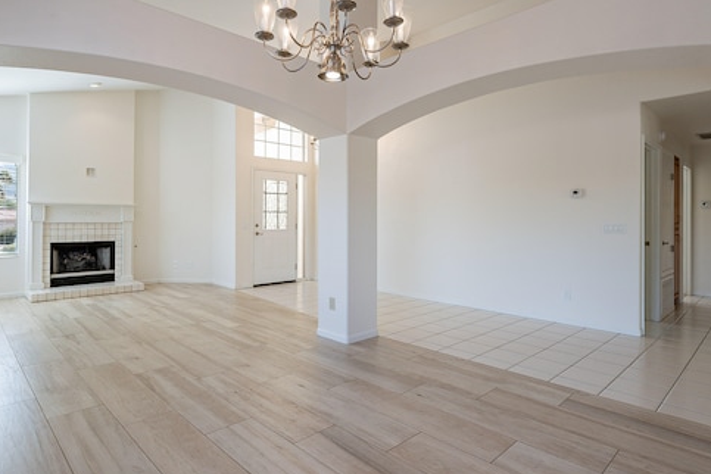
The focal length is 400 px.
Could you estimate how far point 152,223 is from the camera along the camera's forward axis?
24.5ft

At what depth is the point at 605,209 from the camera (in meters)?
4.56

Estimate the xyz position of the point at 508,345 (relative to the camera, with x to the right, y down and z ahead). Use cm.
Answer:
(151, 106, 407)

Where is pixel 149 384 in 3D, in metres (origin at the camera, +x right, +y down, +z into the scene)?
(-1.57, 1.11, 3.04)

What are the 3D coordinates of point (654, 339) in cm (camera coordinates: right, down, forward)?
(311, 105, 431)

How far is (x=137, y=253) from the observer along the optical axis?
7.42 metres

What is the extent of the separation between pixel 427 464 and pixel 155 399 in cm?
189

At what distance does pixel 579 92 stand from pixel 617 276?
2.15 m

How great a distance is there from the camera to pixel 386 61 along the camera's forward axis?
4.57 metres

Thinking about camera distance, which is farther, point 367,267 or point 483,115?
point 483,115

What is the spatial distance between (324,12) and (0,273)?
6.16m

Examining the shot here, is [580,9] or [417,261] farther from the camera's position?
[417,261]

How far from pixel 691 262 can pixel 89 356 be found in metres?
8.72

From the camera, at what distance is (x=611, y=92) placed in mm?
4485

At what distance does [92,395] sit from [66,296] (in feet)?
13.7

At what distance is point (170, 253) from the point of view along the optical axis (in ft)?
24.9

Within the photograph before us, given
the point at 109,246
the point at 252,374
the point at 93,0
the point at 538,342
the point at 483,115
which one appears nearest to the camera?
the point at 93,0

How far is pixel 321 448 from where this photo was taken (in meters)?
2.25

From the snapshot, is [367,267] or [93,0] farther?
[367,267]

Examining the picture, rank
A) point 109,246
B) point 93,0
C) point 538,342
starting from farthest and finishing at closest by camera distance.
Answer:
point 109,246, point 538,342, point 93,0

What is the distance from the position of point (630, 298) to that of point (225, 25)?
5.81 m

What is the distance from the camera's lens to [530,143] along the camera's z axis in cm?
508

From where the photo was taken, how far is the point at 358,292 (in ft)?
13.9
